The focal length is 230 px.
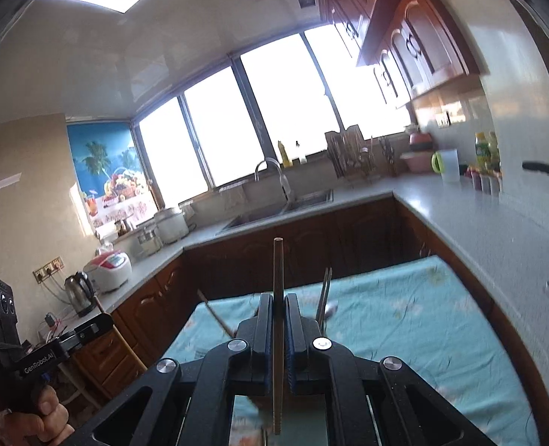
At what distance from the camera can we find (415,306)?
1.329 feet

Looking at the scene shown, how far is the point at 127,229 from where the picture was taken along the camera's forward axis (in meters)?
1.706

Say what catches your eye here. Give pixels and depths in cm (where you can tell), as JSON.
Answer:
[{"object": "kettle", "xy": [78, 292]}, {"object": "brown stick", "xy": [215, 316]}, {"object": "sink", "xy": [271, 211]}, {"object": "darker wooden chopstick", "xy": [278, 256], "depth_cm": 14.6}]

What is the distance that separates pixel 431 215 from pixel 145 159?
2608mm

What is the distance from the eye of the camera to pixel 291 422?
261 millimetres

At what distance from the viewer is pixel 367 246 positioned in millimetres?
1259

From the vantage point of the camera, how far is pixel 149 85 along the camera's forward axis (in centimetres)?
169.4

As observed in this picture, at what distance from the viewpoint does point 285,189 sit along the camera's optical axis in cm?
169.2

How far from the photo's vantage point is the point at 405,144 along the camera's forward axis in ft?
4.605

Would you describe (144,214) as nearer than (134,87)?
No

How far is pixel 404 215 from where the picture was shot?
1008 millimetres

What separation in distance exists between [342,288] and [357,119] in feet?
5.330

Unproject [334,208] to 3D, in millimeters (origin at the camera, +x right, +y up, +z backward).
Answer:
(329, 84, -1248)

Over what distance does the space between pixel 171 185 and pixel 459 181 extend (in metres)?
2.492

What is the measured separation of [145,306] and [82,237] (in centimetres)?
79.5

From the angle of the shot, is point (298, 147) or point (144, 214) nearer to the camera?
point (298, 147)

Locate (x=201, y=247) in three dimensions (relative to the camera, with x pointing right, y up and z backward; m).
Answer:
(-0.506, -0.165, -1.531)

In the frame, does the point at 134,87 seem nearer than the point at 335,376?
No
